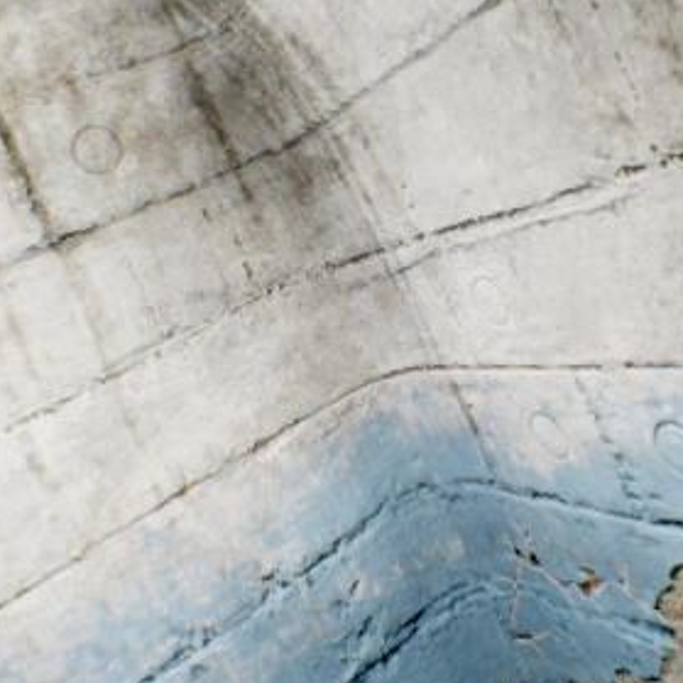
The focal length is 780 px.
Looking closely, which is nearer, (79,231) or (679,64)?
(679,64)

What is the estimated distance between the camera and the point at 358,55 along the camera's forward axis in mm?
1559

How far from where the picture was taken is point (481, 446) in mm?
1996

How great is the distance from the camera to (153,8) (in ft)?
5.96

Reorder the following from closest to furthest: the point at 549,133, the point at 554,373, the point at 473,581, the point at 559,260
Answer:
the point at 549,133 → the point at 559,260 → the point at 554,373 → the point at 473,581

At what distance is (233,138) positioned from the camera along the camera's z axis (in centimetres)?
201

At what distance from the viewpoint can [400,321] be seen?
6.69ft

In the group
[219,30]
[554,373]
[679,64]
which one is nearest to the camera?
[679,64]

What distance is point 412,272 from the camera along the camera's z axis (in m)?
1.87

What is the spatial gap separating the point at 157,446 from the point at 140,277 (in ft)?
1.34

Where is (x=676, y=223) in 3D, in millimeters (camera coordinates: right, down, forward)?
(507, -179, 1121)

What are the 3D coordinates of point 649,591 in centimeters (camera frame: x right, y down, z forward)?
(66, 52, 166)

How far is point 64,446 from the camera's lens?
1.90 meters

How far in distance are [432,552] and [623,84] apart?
1521 millimetres

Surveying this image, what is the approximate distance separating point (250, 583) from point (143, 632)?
0.26m

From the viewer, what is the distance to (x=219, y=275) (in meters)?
2.04

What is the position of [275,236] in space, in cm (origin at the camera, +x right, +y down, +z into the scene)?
(-17, -29, 209)

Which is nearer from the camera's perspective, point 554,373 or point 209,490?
point 554,373

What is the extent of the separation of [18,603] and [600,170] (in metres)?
1.53

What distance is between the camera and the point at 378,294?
2056mm

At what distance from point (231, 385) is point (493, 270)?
2.60 ft

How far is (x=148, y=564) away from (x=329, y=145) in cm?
108

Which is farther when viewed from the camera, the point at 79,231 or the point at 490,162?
the point at 79,231
